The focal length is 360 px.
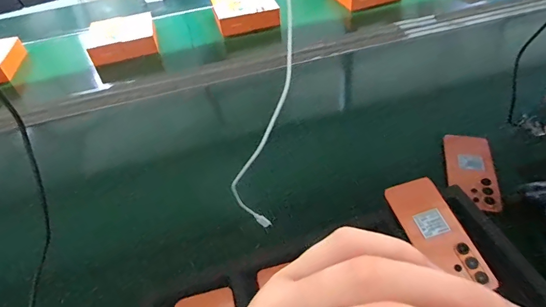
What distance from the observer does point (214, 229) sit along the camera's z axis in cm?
107.0

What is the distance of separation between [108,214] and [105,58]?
45.0 centimetres

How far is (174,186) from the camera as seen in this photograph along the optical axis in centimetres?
105.3

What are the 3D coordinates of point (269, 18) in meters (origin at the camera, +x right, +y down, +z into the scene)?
(-0.011, -0.428, 1.145)

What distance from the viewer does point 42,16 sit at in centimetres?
207.2

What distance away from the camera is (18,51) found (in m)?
1.083

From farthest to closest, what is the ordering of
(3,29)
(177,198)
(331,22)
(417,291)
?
(3,29) → (331,22) → (177,198) → (417,291)

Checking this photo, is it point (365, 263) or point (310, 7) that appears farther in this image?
point (310, 7)

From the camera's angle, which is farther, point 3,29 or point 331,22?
point 3,29

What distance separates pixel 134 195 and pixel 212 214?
0.740ft

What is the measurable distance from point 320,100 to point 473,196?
3.975 ft

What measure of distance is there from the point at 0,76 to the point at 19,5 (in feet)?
4.202

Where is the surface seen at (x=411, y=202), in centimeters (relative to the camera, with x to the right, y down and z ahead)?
(19.8, 7.0, 51.2)

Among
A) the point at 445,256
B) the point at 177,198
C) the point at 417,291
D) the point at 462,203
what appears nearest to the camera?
the point at 417,291

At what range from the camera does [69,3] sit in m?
2.126

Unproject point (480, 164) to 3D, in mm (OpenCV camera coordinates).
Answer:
(363, 19, 628)

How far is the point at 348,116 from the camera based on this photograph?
5.813 feet

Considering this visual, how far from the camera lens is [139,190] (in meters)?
1.005

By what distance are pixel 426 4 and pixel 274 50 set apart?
75.7cm

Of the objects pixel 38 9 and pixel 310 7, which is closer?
pixel 310 7

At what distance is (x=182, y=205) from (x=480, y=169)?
0.764 meters

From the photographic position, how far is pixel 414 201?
0.513 meters

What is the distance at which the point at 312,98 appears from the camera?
1756 mm
